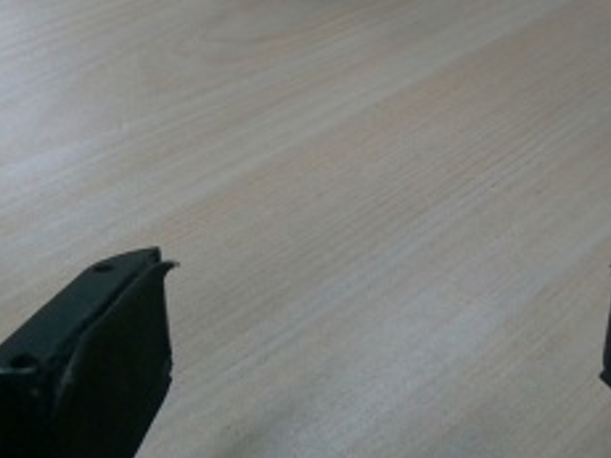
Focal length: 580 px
From where this photo was taken, how far away is pixel x=556, y=51? Use millimeters. A rough figure will do. Write numbers in words. Answer: Two hundred two millimetres.
Please tell me the depth of pixel x=197, y=186 as seen from the camera. Use millimeters. A rough figure will do. Write numbers in words. Answer: One hundred sixty-nine millimetres.
Pixel x=294, y=109 — depth? Use millimeters. A rough figure will do. Write numbers in words. Answer: One hundred eighty-nine millimetres.
Along the viewing direction, how far away is pixel x=474, y=266? Use millimeters. A rough figure will do. Write numbers in words. Answer: One hundred forty-six millimetres.
Please tell me the depth of pixel x=345, y=133 as seen from the camera. Use millimeters. A rough figure will do. Write numbers in words. Answer: One hundred eighty millimetres.
how far apart pixel x=474, y=266 and pixel x=353, y=157
Use millimeters. A rough figure will do. Write numbers in words. Answer: Fifty-one millimetres.
